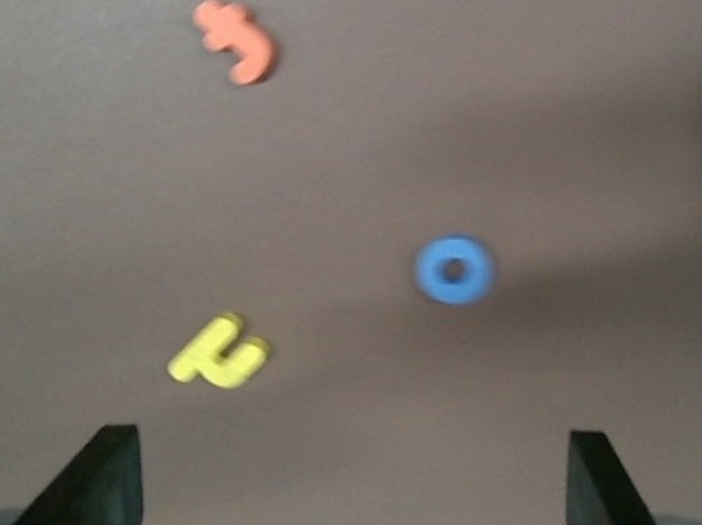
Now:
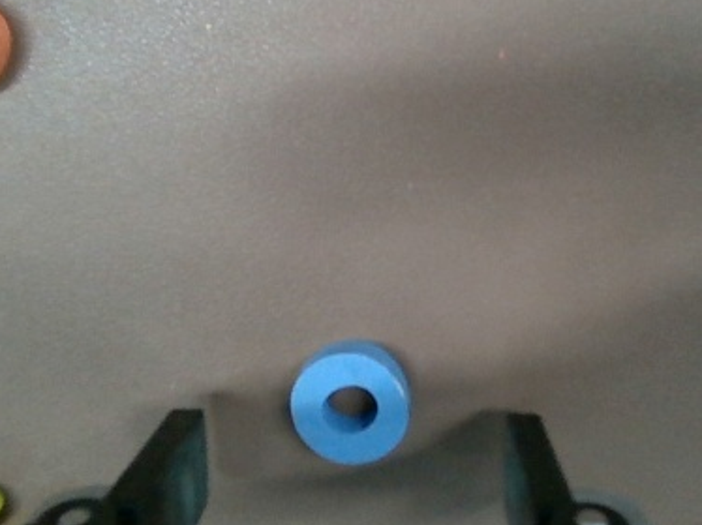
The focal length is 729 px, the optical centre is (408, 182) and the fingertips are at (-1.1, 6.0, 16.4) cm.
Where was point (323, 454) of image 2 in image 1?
[435, 296]
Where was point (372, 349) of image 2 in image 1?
[466, 239]
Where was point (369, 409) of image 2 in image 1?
[465, 271]
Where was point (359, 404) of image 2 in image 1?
[458, 268]
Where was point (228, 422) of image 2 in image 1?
[378, 277]
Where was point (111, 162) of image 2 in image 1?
[323, 127]
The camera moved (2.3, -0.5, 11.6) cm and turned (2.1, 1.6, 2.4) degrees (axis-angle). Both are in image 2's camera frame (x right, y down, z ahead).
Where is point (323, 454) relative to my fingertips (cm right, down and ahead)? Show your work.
Same point in image 1: (435, 296)
Lens distortion: small
Without the rotation = (435, 296) rotated by (-2.1, -1.6, -2.4) degrees = (420, 323)
Disparity in y = 323 - 454 = -131 px
Pixels from centre = 323 - 182 = 141 px
Depth = (focal length · move down - pixels from centre · move ahead) / disparity = (729 · (-0.5) - 141 · 11.6) / (-131) = (-364.5 - 1635.6) / (-131) = -2000.1 / (-131) = 15.3 cm
Right of the camera = (x - centre x) · depth / focal length = (323 - 408) · 15.3 / 729 = -1.8 cm
Down from the camera = (y - centre y) · depth / focal length = (454 - 182) · 15.3 / 729 = 5.7 cm
Offset = (right, down, depth) - fingertips = (-1.8, 5.7, 15.3) - (-1.1, 6.0, 16.4) = (-0.7, -0.3, -1.1) cm
If I closed now, would that point be between the fingertips? yes
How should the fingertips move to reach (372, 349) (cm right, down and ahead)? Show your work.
Same point in image 1: (466, 239)
Lens distortion: small
Without the rotation = (466, 239) rotated by (-2.1, -1.6, -2.4) degrees = (449, 264)
Disparity in y = 264 - 349 = -85 px
Pixels from centre = 264 - 182 = 82 px
Depth = (focal length · move down - pixels from centre · move ahead) / disparity = (729 · (-0.5) - 82 · 11.6) / (-85) = (-364.5 - 951.2) / (-85) = -1315.7 / (-85) = 15.5 cm
Right of the camera = (x - centre x) · depth / focal length = (372 - 408) · 15.5 / 729 = -0.8 cm
Down from the camera = (y - centre y) · depth / focal length = (349 - 182) · 15.5 / 729 = 3.6 cm
Offset = (right, down, depth) - fingertips = (-0.8, 3.6, 15.5) - (-1.1, 6.0, 16.4) = (0.3, -2.4, -0.9) cm
If I closed now, would that point be between the fingertips? no
